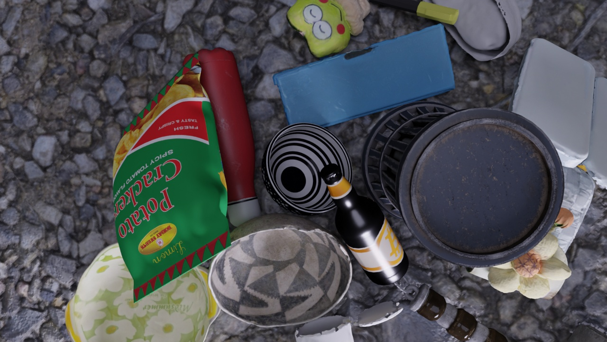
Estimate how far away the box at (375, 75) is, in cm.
59.7
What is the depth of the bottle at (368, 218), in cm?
53.7
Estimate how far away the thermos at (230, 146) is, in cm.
59.1
